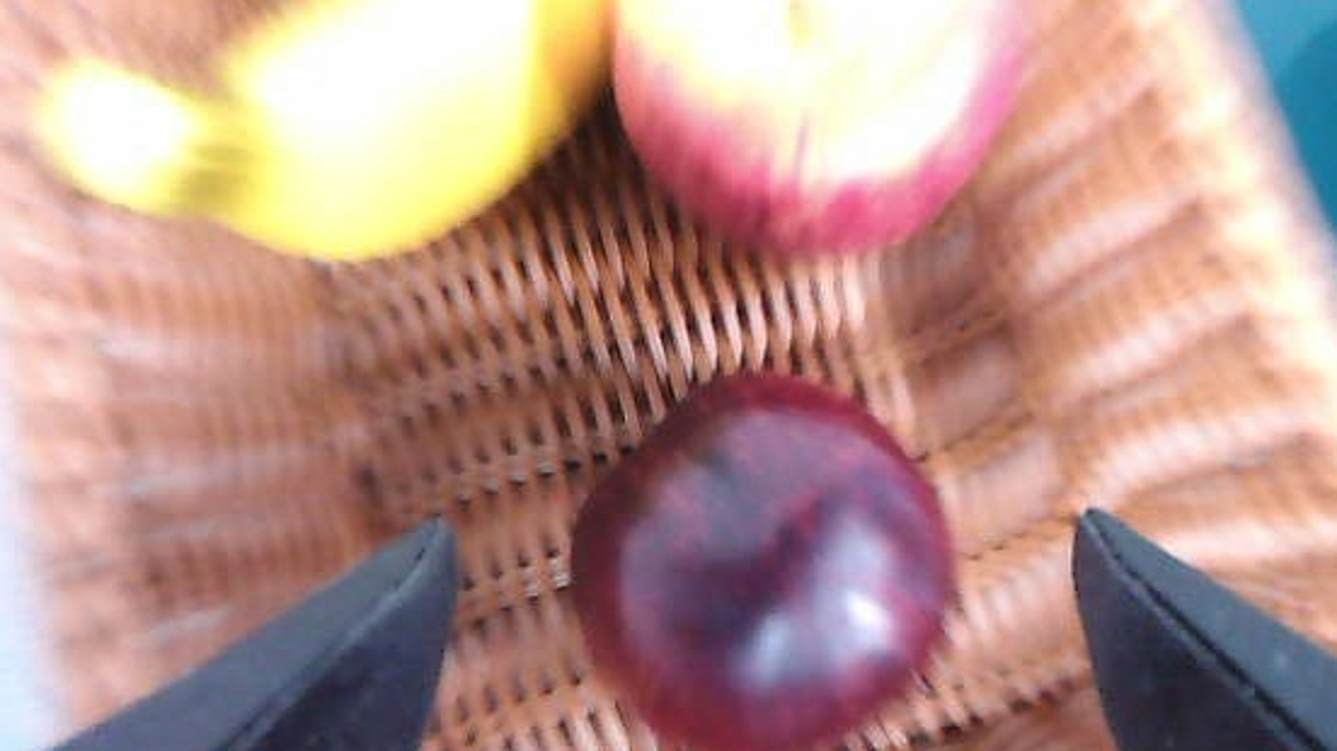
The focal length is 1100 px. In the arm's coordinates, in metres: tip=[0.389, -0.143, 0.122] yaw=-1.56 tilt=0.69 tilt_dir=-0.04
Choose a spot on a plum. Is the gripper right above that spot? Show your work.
Plum: at (764, 568)
Where the gripper would land: (768, 569)
Offset right in the picture ≈ 0.000 m
Offset up in the picture ≈ 0.000 m
Picture right, in the arm's axes = (cos(yaw), sin(yaw)) = (cos(-1.56), sin(-1.56)) = (0.011, -1.000)
Picture up, in the arm's axes = (-sin(yaw), cos(yaw)) = (1.000, 0.011)
Move = offset right · picture right + offset up · picture up = 0.000 · (0.011, -1.000) + 0.000 · (1.000, 0.011) = (0.000, 0.000) m
Goal = tip + move = (0.389, -0.143) + (0.000, 0.000) = (0.389, -0.143) m
Length of the move = √(0.000² + 0.000²) = 0.000 m
Lined up (within 0.02 m)? 0.000 < 0.02, so yes
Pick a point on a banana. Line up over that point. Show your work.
Banana: at (391, 64)
Where the gripper would land: (768, 569)
Offset right in the picture ≈ -0.058 m
Offset up in the picture ≈ 0.078 m
Picture right, in the arm's axes = (cos(yaw), sin(yaw)) = (cos(-1.56), sin(-1.56)) = (0.011, -1.000)
Picture up, in the arm's axes = (-sin(yaw), cos(yaw)) = (1.000, 0.011)
Move = offset right · picture right + offset up · picture up = -0.058 · (0.011, -1.000) + 0.078 · (1.000, 0.011) = (0.077, 0.059) m
Goal = tip + move = (0.389, -0.143) + (0.077, 0.059) = (0.466, -0.084) m
Length of the move = √(0.077² + 0.059²) = 0.097 m
Lined up before the move (within 0.02 m)? 0.097 ≥ 0.02, so no
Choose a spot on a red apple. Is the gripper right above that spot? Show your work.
Red apple: at (812, 18)
Where the gripper would land: (768, 569)
Offset right in the picture ≈ 0.008 m
Offset up in the picture ≈ 0.082 m
Picture right, in the arm's axes = (cos(yaw), sin(yaw)) = (cos(-1.56), sin(-1.56)) = (0.011, -1.000)
Picture up, in the arm's axes = (-sin(yaw), cos(yaw)) = (1.000, 0.011)
Move = offset right · picture right + offset up · picture up = 0.008 · (0.011, -1.000) + 0.082 · (1.000, 0.011) = (0.082, -0.007) m
Goal = tip + move = (0.389, -0.143) + (0.082, -0.007) = (0.471, -0.150) m
Length of the move = √(0.082² + (-0.007)²) = 0.082 m
Lined up (within 0.02 m)? 0.082 ≥ 0.02, so no
